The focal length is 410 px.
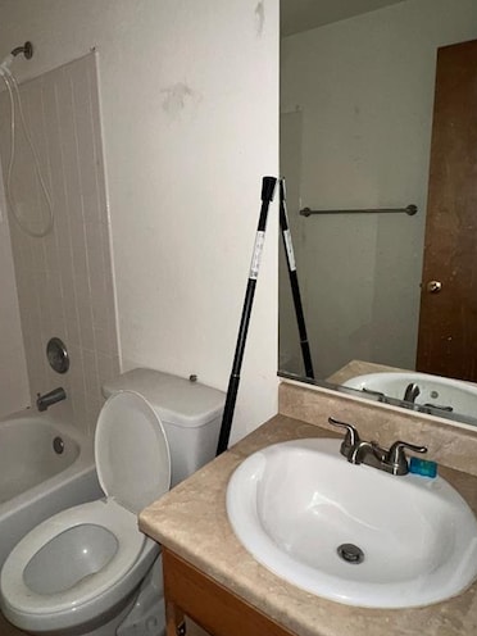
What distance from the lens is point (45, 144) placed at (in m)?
1.71

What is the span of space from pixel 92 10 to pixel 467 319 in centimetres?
158

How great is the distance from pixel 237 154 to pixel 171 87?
34 cm

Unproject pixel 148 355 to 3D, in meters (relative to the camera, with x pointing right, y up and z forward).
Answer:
(-0.37, -0.14, 1.59)

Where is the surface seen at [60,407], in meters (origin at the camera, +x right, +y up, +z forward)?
(-0.93, -0.46, 2.06)

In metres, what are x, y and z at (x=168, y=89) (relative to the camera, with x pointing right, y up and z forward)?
(-0.23, 0.73, 1.26)

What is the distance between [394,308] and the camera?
1.09 metres

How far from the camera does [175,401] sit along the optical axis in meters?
1.32

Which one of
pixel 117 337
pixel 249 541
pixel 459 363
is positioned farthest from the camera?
pixel 117 337

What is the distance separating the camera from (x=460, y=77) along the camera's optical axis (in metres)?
0.90

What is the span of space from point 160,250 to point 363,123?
2.44 feet

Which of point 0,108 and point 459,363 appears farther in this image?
point 0,108

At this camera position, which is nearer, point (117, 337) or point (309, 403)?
point (309, 403)

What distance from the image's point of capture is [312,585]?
0.66m

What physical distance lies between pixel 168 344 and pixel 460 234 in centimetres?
97

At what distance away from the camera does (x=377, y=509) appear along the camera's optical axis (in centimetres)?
93

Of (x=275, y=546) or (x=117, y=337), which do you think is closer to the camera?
(x=275, y=546)

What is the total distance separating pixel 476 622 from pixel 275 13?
130 cm

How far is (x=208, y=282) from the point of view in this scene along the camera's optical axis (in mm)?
1337

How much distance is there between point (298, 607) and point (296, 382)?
23.9 inches

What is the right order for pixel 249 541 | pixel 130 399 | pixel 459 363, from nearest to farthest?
pixel 249 541 → pixel 459 363 → pixel 130 399

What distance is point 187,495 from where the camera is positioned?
0.89m

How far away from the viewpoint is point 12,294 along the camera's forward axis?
6.92ft
